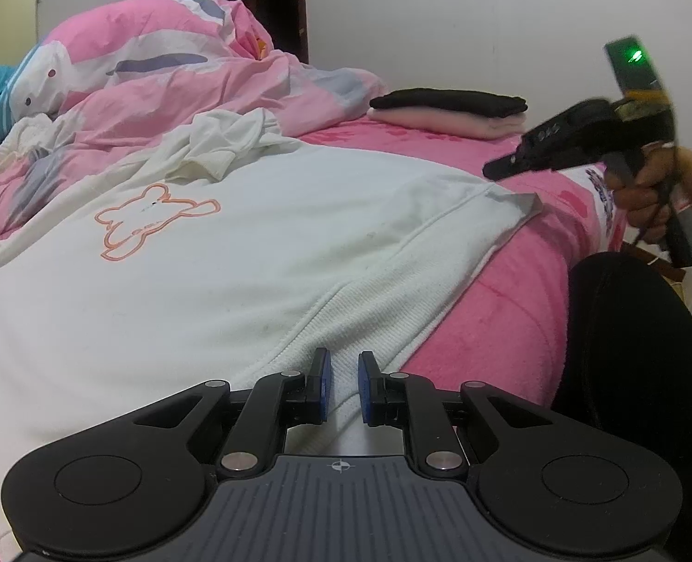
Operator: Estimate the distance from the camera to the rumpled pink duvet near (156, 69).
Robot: 601 mm.
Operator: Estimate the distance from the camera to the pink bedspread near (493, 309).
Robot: 190 mm.
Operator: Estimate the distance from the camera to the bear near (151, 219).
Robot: 318 mm.
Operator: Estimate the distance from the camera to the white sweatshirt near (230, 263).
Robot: 237 mm.
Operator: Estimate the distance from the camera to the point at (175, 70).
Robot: 536 mm.
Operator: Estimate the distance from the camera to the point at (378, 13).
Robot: 1420 mm.
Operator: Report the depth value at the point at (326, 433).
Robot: 125 mm.
